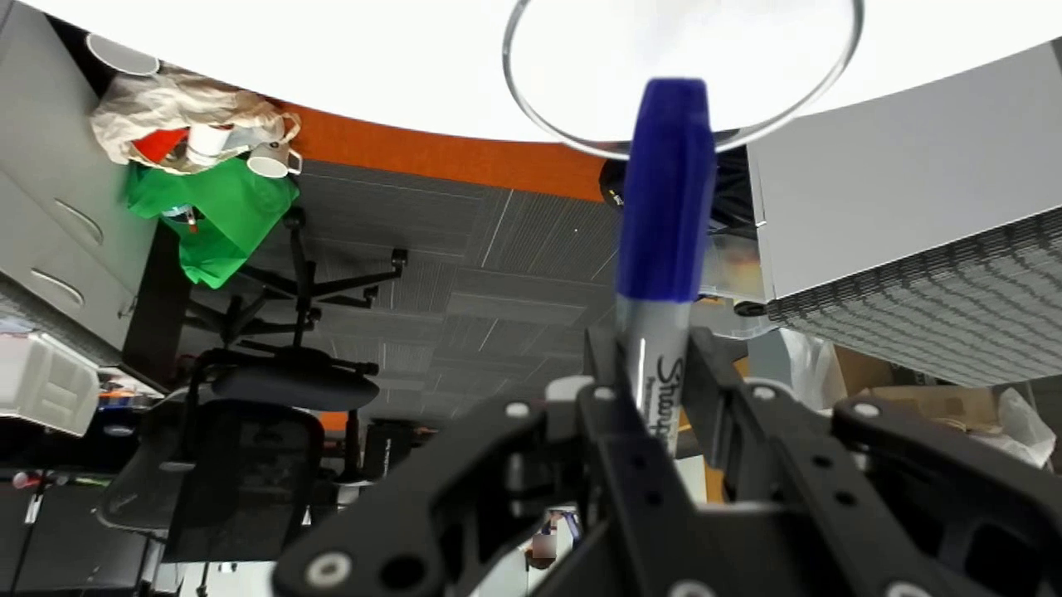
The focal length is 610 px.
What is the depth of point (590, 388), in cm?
13.0
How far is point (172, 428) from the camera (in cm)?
254.1
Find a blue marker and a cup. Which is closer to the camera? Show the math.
Blue marker: at (669, 185), depth ≈ 13.1 cm
Cup: at (208, 135), depth ≈ 136.0 cm
Compare the depths: 13.1 < 136.0
Closer: blue marker
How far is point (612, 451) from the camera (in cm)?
10.0
